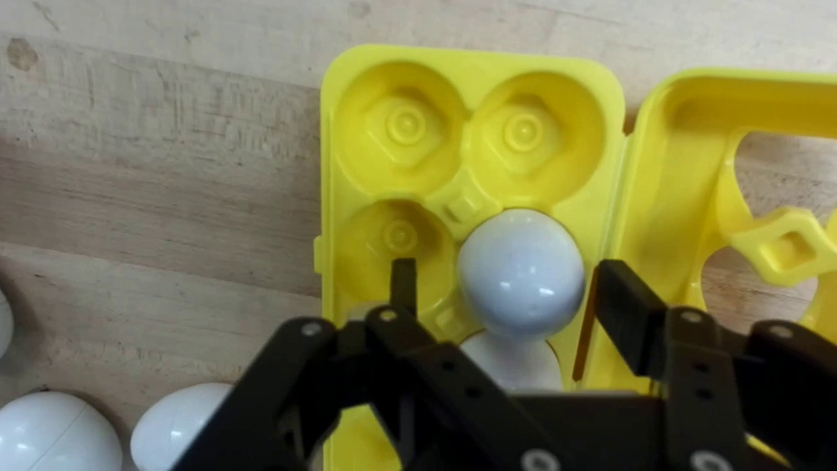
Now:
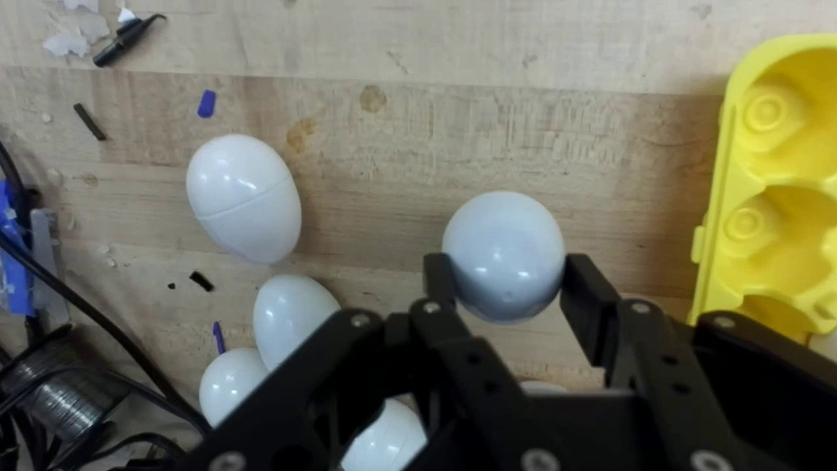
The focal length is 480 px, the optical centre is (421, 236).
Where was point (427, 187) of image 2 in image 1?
[94, 163]
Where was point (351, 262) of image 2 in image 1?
[17, 239]
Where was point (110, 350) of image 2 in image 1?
out of view
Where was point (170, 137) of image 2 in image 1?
out of view
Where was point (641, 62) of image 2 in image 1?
[306, 55]
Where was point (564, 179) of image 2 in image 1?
[240, 170]
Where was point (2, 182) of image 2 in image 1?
out of view
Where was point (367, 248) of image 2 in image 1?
[33, 225]
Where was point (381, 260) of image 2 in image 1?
[51, 239]
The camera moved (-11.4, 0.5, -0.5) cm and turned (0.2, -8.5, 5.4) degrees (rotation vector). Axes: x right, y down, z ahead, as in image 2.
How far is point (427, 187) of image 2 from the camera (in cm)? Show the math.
Match in image 1: (94, 163)
Lens distortion: small
Corrected for the turn = (94, 163) rotated by (-0.2, 8.5, -5.4) degrees = (185, 196)
Shift in x = 185 - 427 = -242 px
Pixels from centre = 185 - 421 = -236 px
Depth = (focal length × move right - pixels from centre × move ahead) / shift = (480 × (-11.4) - (-236) × (-0.5)) / (-242) = (-5472 - 118) / (-242) = -5590 / (-242) = 23.1 cm
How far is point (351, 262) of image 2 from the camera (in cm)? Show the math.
Match in image 1: (17, 239)
Lens distortion: small
Corrected for the turn = (17, 239) rotated by (-0.2, 8.5, -5.4) degrees = (128, 271)
Shift in x = 128 - 351 = -223 px
Pixels from centre = 128 - 421 = -293 px
Depth = (focal length × move right - pixels from centre × move ahead) / shift = (480 × (-11.4) - (-293) × (-0.5)) / (-223) = (-5472 - 146.5) / (-223) = -5618.5 / (-223) = 25.2 cm
